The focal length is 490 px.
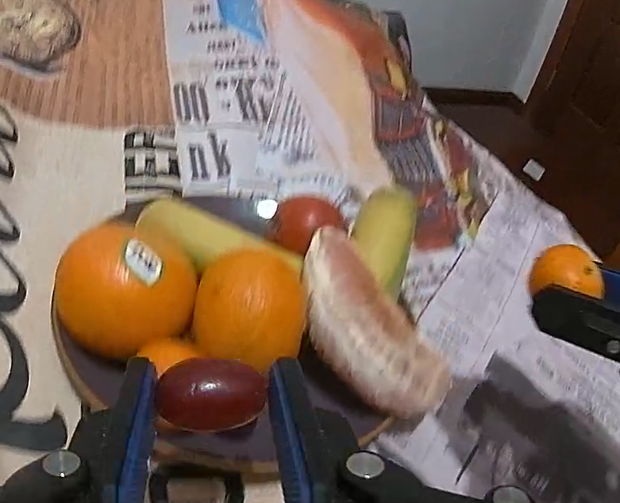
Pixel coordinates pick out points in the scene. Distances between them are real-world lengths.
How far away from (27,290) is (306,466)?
0.718 feet

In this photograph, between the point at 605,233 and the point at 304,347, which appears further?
the point at 605,233

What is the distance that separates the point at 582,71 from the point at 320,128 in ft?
6.25

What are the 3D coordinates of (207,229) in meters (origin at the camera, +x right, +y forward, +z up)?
(-0.055, 0.258, 0.012)

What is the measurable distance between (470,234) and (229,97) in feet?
0.79

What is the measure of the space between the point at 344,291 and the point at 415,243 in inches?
5.26

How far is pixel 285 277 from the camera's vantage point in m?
0.21

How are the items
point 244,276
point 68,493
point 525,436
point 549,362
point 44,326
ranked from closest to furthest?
point 68,493 → point 244,276 → point 44,326 → point 525,436 → point 549,362

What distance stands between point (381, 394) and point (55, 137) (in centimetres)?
29.3

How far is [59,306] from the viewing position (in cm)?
18.9

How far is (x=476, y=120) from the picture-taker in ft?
6.42

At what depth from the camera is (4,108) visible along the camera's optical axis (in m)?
0.30

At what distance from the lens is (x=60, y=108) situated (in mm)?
344

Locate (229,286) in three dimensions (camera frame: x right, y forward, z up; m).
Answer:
(-0.032, 0.195, -0.014)

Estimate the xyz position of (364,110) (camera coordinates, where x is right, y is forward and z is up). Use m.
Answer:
(0.053, 0.432, 0.127)

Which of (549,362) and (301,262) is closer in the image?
(301,262)

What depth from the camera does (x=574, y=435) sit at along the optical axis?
0.26m

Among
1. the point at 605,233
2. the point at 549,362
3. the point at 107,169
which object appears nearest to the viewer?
the point at 549,362

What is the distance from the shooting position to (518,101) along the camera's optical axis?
211.0 cm

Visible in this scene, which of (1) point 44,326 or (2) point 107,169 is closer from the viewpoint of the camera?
(1) point 44,326

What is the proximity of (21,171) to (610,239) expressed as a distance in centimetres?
190.7

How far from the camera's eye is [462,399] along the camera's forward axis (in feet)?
0.86

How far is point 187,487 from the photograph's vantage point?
187mm
